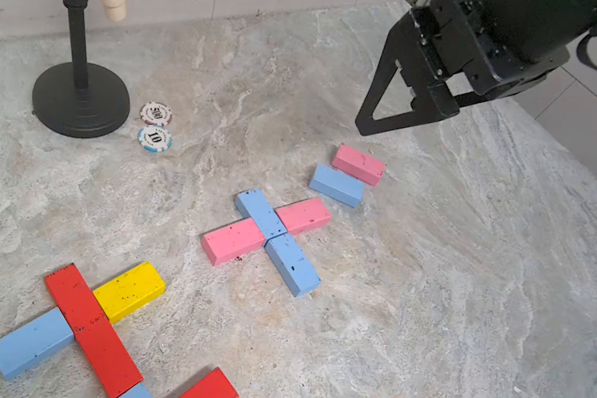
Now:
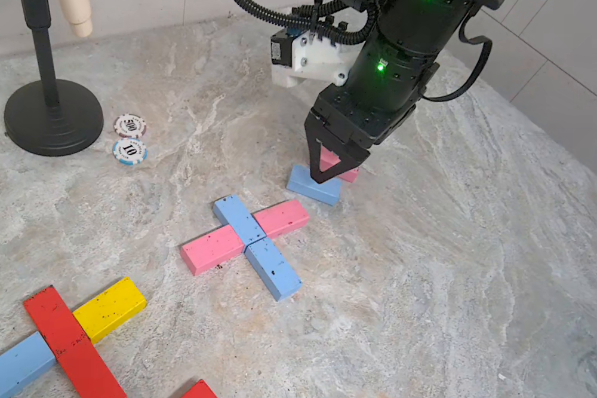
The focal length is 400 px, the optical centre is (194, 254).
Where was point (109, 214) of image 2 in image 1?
[132, 198]
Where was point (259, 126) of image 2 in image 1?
[284, 124]
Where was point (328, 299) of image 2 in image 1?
[345, 299]
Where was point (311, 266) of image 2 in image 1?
[330, 265]
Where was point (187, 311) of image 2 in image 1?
[205, 300]
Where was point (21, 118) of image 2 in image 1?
[49, 98]
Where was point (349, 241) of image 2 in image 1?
[369, 244]
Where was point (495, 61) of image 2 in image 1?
hidden
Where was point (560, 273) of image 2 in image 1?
[580, 292]
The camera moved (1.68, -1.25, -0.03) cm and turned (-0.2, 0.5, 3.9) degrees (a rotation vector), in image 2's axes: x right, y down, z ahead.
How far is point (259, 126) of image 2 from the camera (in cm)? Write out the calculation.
In image 1: (284, 124)
Lens distortion: small, but non-square pixels can throw off triangulation
Depth by eye ≈ 53.7 cm
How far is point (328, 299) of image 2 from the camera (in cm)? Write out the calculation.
In image 1: (345, 299)
Lens distortion: small
Without the rotation = (345, 299) rotated by (0.2, -0.5, -3.9) degrees = (344, 287)
Parallax in x = 344 − 328 = 16 px
Pixels from centre = 344 − 194 = 150 px
Depth = (focal length × move right − pixels from centre × move ahead) / parallax = (400 × 1.68 − 150 × (-0.03)) / 16 = (672 − (-4.5)) / 16 = 676.5 / 16 = 42.3 cm
